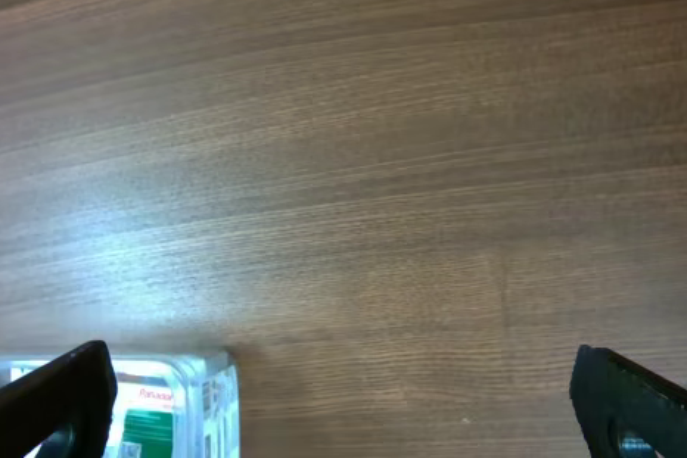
<question>With respect to the gripper, is the container at 201,405 located on the left or on the right?</question>
<answer>Left.</answer>
<question>how much further forward from the jaw tips to the container at 201,405</question>
<answer>0.140 metres.</answer>
<question>up or down, gripper frame, gripper line to the container at 201,405, how far</question>
<answer>Down by 0.171 metres.</answer>
